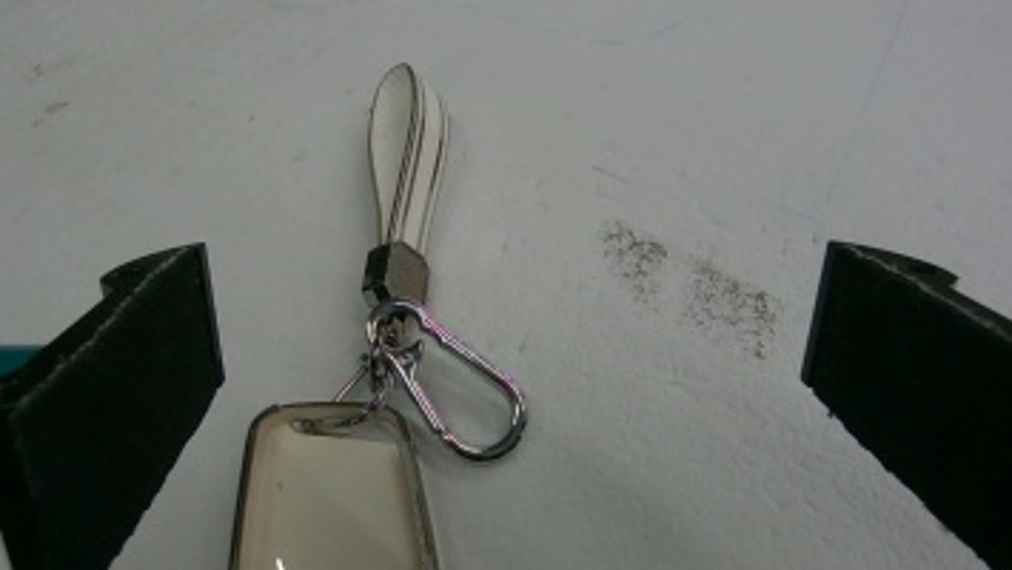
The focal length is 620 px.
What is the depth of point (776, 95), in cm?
21.6
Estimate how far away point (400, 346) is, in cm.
15.0
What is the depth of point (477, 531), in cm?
13.3
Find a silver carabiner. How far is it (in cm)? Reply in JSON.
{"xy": [397, 309], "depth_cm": 15.3}
